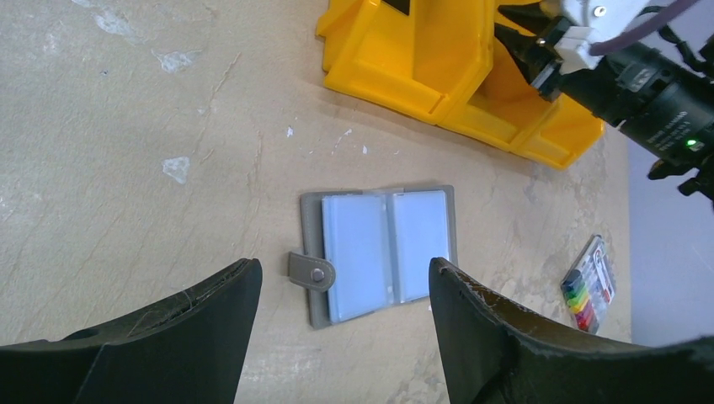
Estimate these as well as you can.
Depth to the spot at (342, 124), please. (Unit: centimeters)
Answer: Its depth is about 30.4 cm.
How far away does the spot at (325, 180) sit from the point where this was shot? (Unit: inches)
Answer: Depth: 11.5 in.
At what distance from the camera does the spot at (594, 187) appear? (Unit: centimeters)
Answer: 58.9 cm.
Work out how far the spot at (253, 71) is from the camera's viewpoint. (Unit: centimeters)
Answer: That's 26.2 cm.
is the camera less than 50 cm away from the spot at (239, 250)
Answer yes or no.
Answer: yes
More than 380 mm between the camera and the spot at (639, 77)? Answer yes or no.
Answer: no
